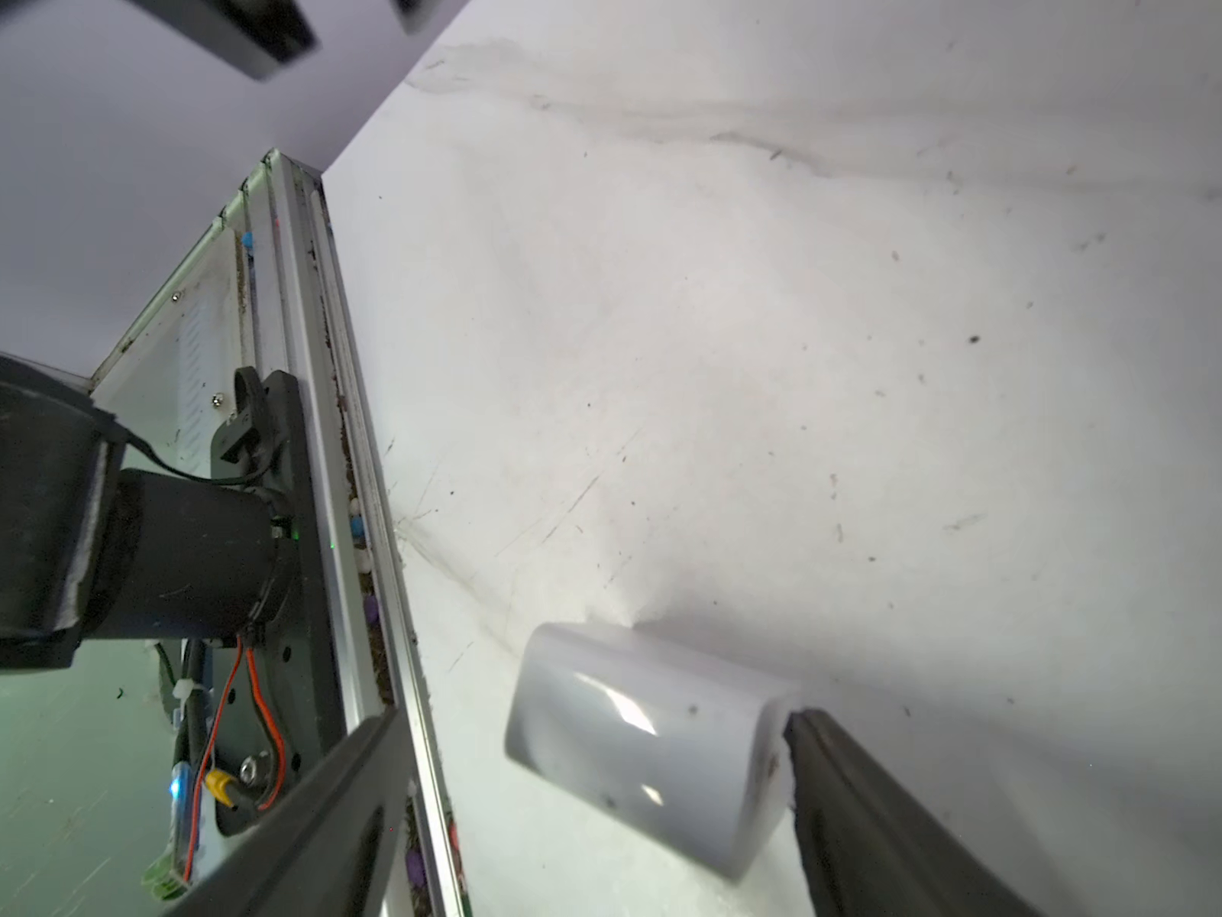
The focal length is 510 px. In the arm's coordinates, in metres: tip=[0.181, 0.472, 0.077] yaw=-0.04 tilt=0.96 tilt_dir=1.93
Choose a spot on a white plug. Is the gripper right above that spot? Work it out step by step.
White plug: at (646, 747)
Going straight down, the gripper lands at: (603, 739)
Gap right in the image ≈ 0.009 m
Gap up in the image ≈ -0.001 m
Image right, in the arm's axes = (cos(yaw), sin(yaw)) = (cos(-0.04), sin(-0.04)) = (0.999, -0.040)
Image up, in the arm's axes = (-sin(yaw), cos(yaw)) = (0.040, 0.999)
Move = gap right × image right + gap up × image up = 0.009 × (0.999, -0.040) + (-0.001) × (0.040, 0.999) = (0.009, -0.001) m
Goal = tip + move = (0.181, 0.472) + (0.009, -0.001) = (0.190, 0.471) m
Distance to move = √(0.009² + (-0.001)²) = 0.009 m
Lined up (within 0.02 m)? 0.009 < 0.02, so yes
